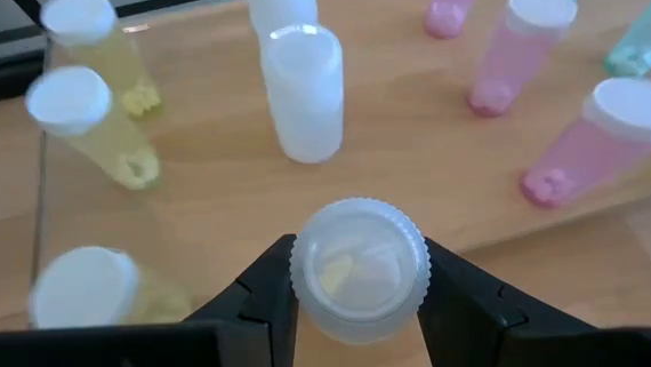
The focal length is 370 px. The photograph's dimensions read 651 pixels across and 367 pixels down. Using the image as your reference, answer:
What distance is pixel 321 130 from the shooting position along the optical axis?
167 mm

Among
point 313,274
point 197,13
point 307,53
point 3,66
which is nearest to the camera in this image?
point 313,274

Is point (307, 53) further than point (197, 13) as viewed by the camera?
No

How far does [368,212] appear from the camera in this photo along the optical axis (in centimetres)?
9.0

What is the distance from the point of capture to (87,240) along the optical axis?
17.4 cm

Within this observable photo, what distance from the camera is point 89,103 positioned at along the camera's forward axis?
136 millimetres

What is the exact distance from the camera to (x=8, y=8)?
1.582 m

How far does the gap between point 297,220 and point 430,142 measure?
8.0 centimetres

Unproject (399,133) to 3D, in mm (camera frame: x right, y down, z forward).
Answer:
(39, -26, 196)

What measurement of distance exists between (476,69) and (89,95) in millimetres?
193

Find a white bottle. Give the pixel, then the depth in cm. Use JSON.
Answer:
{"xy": [358, 269], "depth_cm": 8.6}

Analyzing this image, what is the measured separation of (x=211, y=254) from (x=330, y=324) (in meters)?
0.100

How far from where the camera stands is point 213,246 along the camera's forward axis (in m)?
0.172

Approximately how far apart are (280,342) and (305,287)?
1.7 centimetres

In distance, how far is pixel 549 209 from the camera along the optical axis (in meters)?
0.177

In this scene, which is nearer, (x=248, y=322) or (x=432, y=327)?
(x=248, y=322)

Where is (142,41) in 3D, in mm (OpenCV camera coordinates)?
(-114, -88, 229)

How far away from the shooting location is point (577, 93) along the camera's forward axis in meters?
0.204
